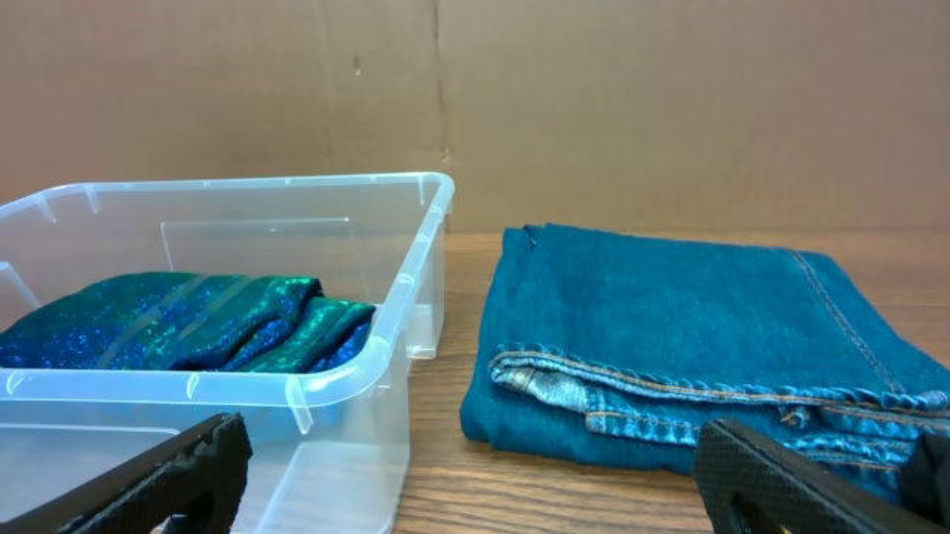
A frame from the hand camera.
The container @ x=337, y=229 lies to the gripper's left.
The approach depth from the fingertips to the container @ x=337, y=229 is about 14 inches.
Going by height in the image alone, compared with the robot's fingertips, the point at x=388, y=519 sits lower.
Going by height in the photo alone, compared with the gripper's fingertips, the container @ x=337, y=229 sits higher.
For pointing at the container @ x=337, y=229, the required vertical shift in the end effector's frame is down.
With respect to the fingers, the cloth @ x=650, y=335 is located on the right.
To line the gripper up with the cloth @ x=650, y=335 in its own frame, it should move 5 inches right and 5 inches down.
